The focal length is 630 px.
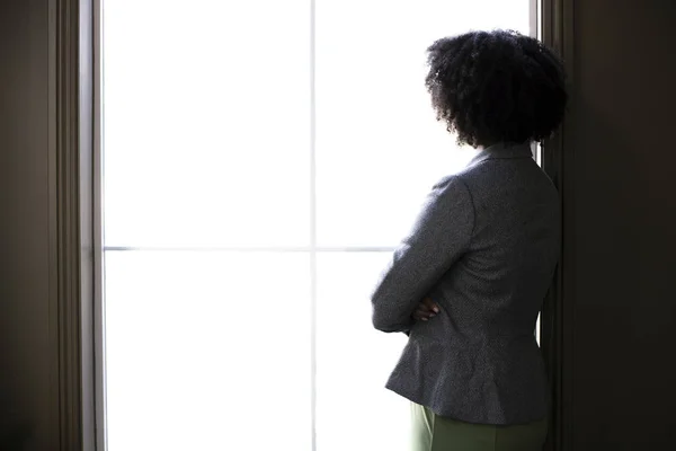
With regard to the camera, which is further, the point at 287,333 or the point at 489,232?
the point at 287,333

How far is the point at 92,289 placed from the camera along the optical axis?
1701 millimetres

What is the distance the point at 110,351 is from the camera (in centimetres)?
174

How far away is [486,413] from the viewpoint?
1.17 metres

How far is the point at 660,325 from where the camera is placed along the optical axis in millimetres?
1557

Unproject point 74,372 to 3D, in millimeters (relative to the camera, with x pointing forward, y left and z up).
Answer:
(1640, 685, -383)

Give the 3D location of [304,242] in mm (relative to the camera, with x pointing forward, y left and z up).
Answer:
(1683, 89, -47)

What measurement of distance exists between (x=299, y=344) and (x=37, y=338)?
0.68m

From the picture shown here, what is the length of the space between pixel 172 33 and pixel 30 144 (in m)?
0.47

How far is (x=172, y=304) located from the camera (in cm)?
172

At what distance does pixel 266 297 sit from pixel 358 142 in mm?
482

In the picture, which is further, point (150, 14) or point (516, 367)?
point (150, 14)

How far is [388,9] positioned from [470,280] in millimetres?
827

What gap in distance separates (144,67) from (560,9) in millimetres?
1083

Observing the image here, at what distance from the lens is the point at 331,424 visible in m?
1.71

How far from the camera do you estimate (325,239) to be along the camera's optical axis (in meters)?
1.68

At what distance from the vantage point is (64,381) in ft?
5.37

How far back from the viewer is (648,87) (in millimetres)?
1537

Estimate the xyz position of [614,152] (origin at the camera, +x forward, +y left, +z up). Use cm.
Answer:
(154, -68, 18)

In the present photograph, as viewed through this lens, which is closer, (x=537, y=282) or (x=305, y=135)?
(x=537, y=282)

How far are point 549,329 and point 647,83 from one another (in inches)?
25.5
